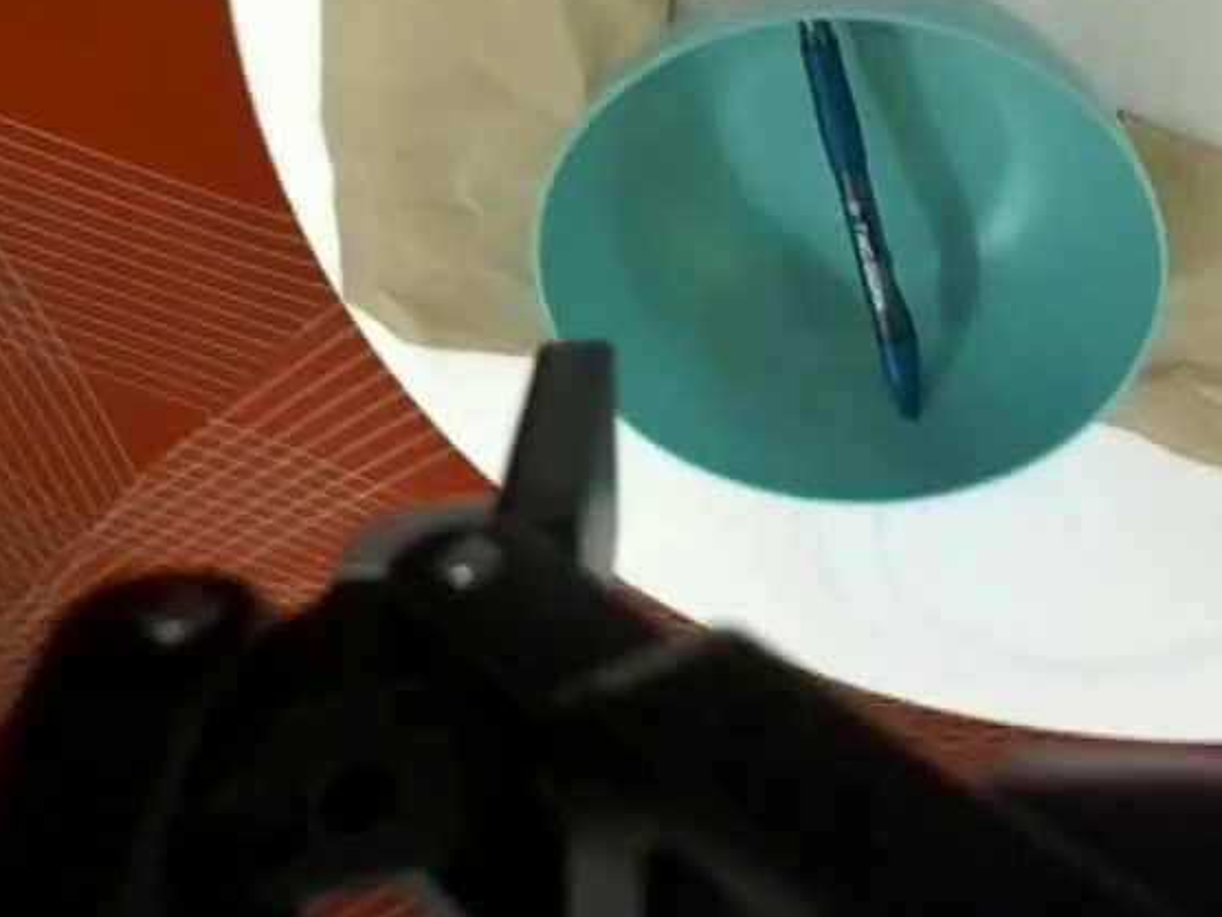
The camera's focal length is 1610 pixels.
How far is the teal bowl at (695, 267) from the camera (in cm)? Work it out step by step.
Physical size ≈ 16.3 cm
Opposite edges: (663, 47), (1048, 451)
Size in the image = √((1048 - 663)² + (451 - 47)²) = 558 px
Depth = focal length · physical size / size in the image = 1610 · 16.3 / 558 = 47.0 cm
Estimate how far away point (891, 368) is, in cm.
50.6
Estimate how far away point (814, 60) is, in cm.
45.4
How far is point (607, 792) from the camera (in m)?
0.092
